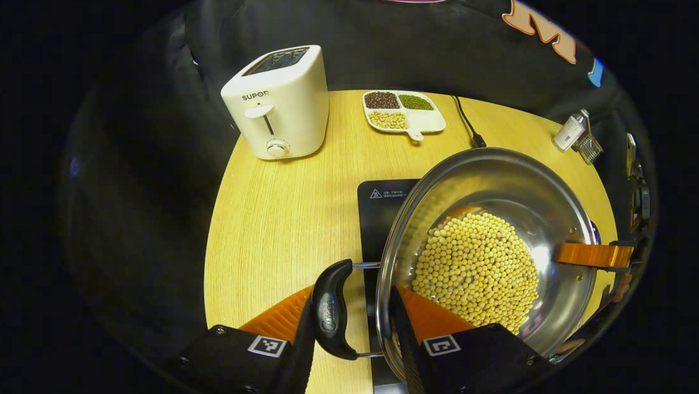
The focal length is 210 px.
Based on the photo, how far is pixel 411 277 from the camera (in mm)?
177

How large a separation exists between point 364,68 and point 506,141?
368mm

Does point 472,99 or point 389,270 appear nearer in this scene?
point 389,270

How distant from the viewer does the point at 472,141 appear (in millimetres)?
341

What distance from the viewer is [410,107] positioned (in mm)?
367

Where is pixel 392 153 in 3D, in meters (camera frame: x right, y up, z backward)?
(0.072, 0.084, -0.326)

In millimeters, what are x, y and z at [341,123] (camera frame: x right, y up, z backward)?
(-15, 162, -367)

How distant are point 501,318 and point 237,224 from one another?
0.391 metres

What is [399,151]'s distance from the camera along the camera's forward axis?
0.328 metres

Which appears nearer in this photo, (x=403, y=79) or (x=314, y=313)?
(x=314, y=313)

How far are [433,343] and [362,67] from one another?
47.5cm

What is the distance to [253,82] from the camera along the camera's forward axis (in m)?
0.200

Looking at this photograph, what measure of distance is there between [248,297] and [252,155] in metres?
0.283

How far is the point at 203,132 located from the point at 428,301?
599 mm

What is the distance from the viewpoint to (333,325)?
3.85 inches

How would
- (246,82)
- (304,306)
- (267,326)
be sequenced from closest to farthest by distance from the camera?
1. (267,326)
2. (304,306)
3. (246,82)

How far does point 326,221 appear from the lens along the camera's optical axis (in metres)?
0.275

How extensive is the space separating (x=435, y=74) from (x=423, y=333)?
50.7 cm

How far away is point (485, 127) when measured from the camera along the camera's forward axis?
1.199 feet

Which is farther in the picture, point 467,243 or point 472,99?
point 472,99

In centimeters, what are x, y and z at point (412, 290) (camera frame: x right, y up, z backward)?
(6.1, -10.2, -17.0)

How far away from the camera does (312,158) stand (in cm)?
33.0

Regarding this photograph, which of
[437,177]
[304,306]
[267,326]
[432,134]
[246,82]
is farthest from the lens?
[432,134]
